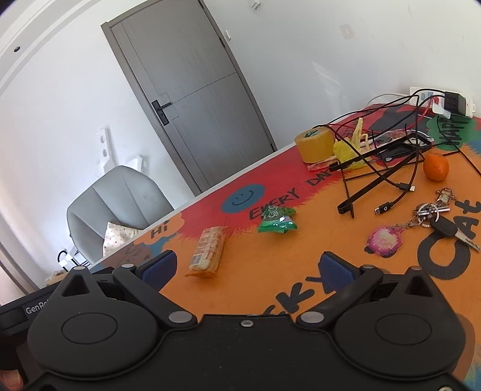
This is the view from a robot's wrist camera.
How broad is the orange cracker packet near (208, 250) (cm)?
3.9 cm
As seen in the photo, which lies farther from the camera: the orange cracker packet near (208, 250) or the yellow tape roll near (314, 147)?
the yellow tape roll
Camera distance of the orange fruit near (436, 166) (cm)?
21.8 cm
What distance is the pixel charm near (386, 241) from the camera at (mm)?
208 mm
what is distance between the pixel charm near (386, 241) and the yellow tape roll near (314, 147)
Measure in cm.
24.7 cm
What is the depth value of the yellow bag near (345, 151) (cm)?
34.9 cm
